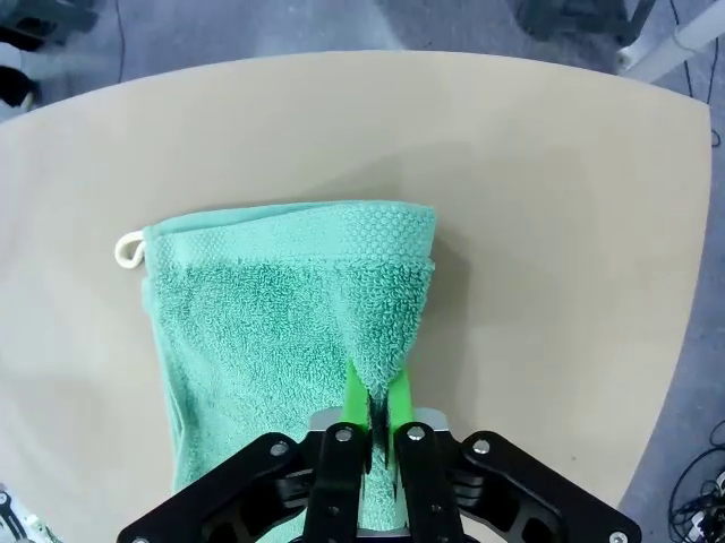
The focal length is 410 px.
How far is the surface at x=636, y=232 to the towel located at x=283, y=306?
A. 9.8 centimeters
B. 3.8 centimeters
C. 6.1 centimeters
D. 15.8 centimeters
D

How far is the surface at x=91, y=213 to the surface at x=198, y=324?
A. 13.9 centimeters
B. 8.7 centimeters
A

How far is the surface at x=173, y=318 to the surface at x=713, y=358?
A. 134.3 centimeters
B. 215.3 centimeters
A

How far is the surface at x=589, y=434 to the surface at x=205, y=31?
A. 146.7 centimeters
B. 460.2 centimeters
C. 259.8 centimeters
A

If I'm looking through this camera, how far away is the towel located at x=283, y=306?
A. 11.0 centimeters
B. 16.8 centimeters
B

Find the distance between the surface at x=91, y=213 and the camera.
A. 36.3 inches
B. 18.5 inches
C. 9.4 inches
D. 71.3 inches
C

